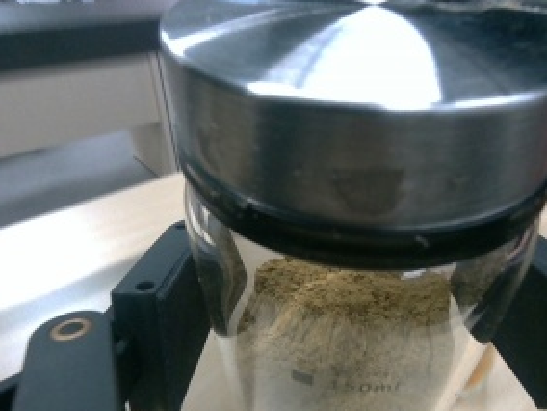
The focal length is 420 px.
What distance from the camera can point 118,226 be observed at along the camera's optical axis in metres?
0.425

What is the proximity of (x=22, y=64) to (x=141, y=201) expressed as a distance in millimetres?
1144

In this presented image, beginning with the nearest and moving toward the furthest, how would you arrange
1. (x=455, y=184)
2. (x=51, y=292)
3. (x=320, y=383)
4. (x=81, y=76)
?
(x=455, y=184) → (x=320, y=383) → (x=51, y=292) → (x=81, y=76)

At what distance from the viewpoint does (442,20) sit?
0.059 metres

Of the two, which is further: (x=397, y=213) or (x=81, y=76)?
(x=81, y=76)

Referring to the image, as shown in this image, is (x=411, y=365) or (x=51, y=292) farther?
(x=51, y=292)

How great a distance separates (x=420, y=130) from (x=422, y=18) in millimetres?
25

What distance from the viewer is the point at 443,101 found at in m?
0.044

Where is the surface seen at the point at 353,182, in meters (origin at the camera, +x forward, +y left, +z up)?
(0.049, -0.010, 0.003)

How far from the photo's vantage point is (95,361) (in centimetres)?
6.3

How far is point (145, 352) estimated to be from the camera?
76mm

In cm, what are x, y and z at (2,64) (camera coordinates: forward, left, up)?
(131.7, 80.1, 41.9)

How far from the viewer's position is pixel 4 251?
39.9cm

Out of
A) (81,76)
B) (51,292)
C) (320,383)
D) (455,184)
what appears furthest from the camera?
(81,76)

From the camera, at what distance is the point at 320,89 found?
0.152ft

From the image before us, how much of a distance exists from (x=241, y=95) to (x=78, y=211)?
1.499ft

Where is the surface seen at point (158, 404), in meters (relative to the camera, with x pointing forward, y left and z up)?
(0.079, 0.021, -0.037)

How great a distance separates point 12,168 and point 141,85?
0.835 metres

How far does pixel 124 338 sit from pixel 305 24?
6.0 centimetres

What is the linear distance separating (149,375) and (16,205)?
1.858 metres

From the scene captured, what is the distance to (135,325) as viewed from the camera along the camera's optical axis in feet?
0.246

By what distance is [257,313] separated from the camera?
69 millimetres

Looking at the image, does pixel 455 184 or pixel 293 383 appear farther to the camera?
pixel 293 383
